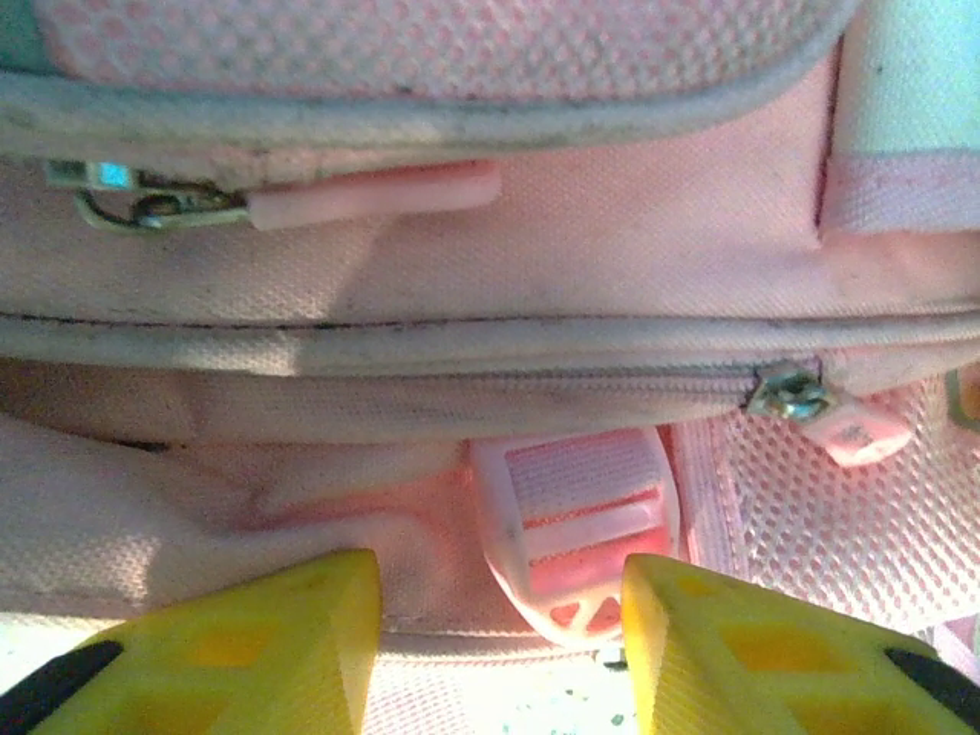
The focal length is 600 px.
Say the depth of the pink buckle. Roughly is fine. Reply in plain English. Answer: From the lens, the pink buckle is about 3 inches away.
Does the pink buckle lie on the left-hand or right-hand side of the gripper? Reply in plain English. Answer: Compared with the jaws, the pink buckle is off to the right.
